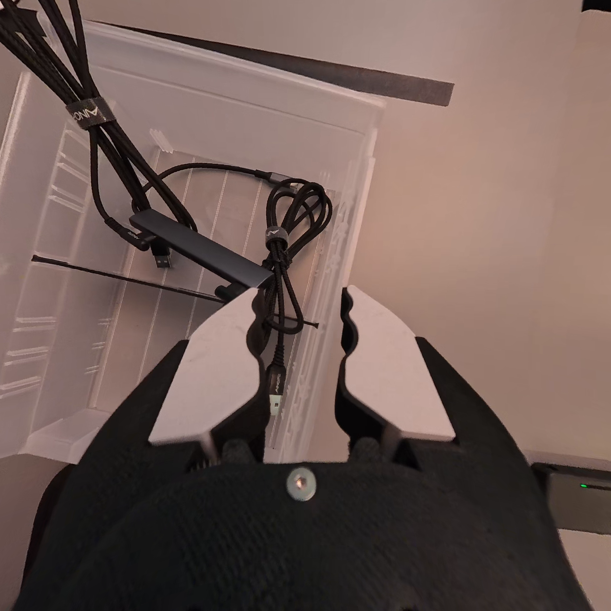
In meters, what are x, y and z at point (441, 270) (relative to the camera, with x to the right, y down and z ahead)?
(0.138, -0.036, 0.260)

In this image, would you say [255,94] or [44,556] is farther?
[255,94]

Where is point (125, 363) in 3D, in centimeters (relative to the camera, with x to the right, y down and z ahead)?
(-17.4, 5.6, 24.8)

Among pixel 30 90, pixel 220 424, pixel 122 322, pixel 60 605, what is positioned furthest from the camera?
pixel 122 322

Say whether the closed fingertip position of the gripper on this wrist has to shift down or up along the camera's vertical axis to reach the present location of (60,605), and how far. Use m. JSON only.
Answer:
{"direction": "down", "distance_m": 0.051}

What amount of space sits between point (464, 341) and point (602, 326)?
0.158 metres

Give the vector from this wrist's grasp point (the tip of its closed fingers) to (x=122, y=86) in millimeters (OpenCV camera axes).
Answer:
(-129, -149, 37)

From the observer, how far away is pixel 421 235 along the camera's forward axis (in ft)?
0.852

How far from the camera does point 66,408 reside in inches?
8.78

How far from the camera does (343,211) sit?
0.190m

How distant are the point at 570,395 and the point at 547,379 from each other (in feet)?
0.132

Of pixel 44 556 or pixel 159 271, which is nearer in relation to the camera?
pixel 44 556

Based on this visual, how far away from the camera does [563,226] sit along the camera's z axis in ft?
0.869

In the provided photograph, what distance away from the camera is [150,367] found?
249mm

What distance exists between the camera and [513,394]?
262 millimetres

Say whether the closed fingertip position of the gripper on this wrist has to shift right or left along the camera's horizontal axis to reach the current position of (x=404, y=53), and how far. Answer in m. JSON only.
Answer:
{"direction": "right", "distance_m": 0.102}

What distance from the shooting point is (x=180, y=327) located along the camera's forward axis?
9.85 inches

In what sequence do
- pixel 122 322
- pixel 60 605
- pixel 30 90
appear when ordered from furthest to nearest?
pixel 122 322 → pixel 30 90 → pixel 60 605

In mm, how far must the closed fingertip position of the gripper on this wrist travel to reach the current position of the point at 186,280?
158

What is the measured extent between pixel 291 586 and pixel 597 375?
40.1 centimetres

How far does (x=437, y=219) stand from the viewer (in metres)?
0.260

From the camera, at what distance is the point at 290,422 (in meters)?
0.181

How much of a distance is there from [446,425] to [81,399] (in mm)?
302

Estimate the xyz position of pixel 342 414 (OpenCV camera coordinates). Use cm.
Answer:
(1.1, 3.2, 7.5)

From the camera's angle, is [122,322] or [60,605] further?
[122,322]

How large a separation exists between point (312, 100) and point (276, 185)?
3.76 inches

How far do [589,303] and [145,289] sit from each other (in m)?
0.452
